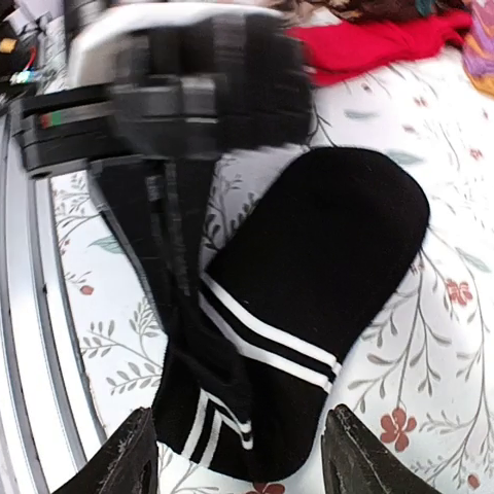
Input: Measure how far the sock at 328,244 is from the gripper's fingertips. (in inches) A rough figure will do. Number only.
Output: 4
